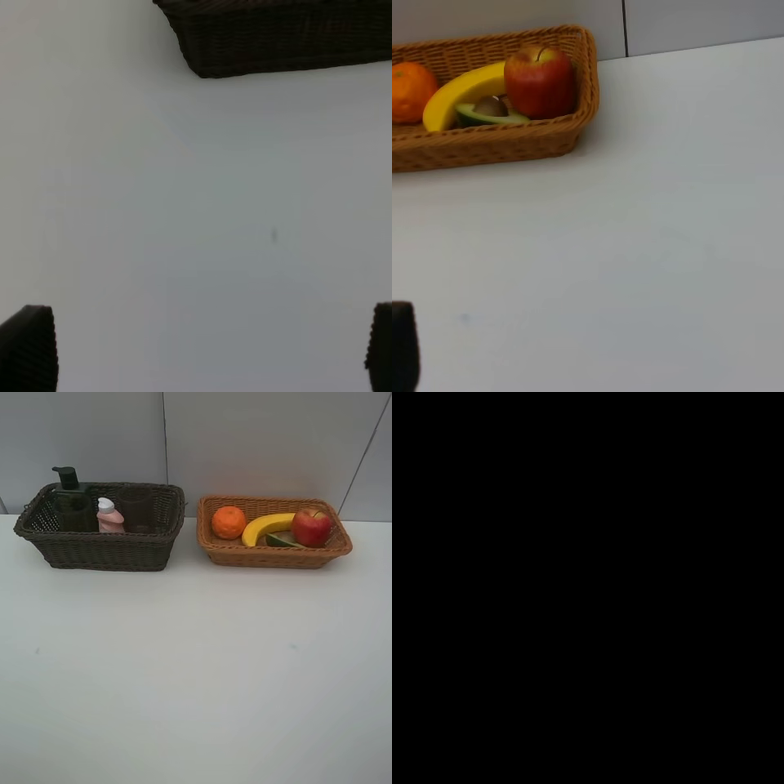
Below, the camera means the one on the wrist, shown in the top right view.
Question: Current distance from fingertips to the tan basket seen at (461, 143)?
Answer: Around 15.8 inches to the tan basket seen at (461, 143).

